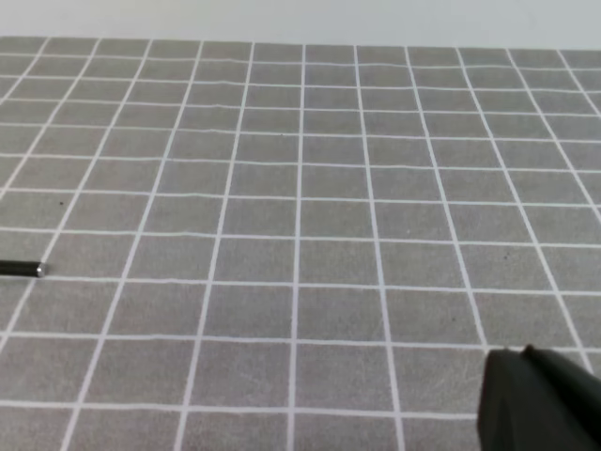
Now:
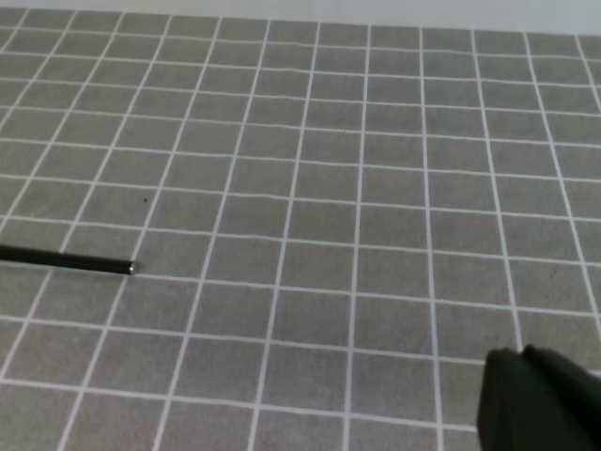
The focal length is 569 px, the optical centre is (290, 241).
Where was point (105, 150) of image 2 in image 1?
[20, 158]
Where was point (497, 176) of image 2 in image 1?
[440, 169]
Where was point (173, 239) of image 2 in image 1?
[91, 240]
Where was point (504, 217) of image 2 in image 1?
[451, 206]
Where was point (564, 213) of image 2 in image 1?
[512, 200]
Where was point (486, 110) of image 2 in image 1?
[425, 113]
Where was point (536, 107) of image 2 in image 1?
[474, 109]
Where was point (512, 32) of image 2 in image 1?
[444, 47]
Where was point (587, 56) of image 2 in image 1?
[519, 65]
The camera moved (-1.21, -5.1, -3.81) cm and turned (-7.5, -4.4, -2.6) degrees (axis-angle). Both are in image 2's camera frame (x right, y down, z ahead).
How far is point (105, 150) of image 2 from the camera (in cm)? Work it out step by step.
Same point in image 1: (20, 158)
Lens distortion: small
Corrected for the turn = (20, 158) rotated by (7.5, 4.4, 2.6) degrees = (71, 73)
Disparity in y = 73 - 150 = -77 px
Pixels from centre = 73 - 241 = -168 px
Depth = (focal length * move down - pixels from centre * move ahead) / disparity = (569 * (-5.1) - (-168) * (-3.81)) / (-77) = (-2901.9 - 640.08) / (-77) = -3541.98 / (-77) = 46.0 cm
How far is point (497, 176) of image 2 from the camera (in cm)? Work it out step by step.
Same point in image 1: (440, 169)
Lens distortion: small
Corrected for the turn = (440, 169) rotated by (7.5, 4.4, 2.6) degrees = (497, 97)
Disparity in y = 97 - 176 = -79 px
Pixels from centre = 97 - 241 = -144 px
Depth = (focal length * move down - pixels from centre * move ahead) / disparity = (569 * (-5.1) - (-144) * (-3.81)) / (-79) = (-2901.9 - 548.64) / (-79) = -3450.54 / (-79) = 43.7 cm
